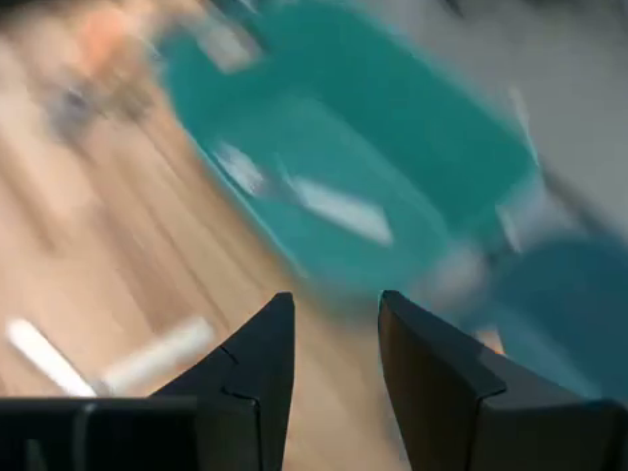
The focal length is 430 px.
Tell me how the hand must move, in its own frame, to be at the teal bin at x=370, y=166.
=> right: 59 mm, down: 32 mm and forward: 329 mm
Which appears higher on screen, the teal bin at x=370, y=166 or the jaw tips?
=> the teal bin at x=370, y=166
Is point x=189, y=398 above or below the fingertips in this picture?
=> below
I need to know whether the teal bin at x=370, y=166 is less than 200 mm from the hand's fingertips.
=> no
